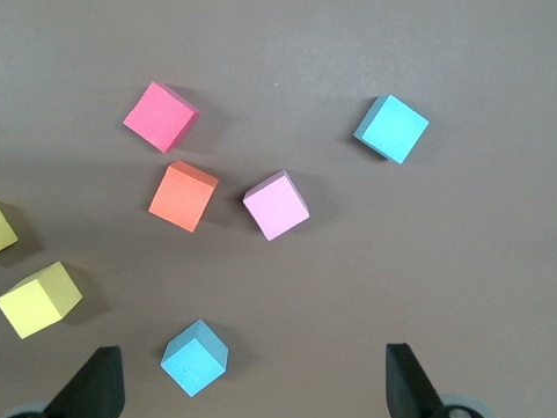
EE-frame delta to the pink block at 162,116: Left by 0.128 metres / up by 0.100 metres / forward by 0.369 metres
EE-frame delta to the orange block at 185,190: Left by 0.105 metres / up by 0.012 metres / forward by 0.378 metres
